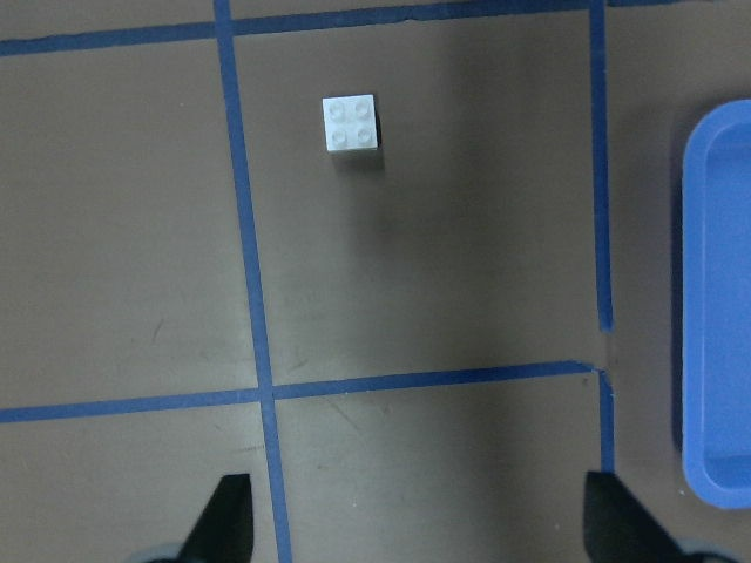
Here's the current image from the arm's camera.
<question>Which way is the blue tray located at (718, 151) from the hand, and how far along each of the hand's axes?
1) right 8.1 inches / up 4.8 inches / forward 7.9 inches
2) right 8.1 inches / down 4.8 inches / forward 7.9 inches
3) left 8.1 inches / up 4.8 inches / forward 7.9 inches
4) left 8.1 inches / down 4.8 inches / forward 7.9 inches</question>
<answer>1</answer>
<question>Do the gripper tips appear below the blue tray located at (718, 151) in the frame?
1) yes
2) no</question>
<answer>1</answer>
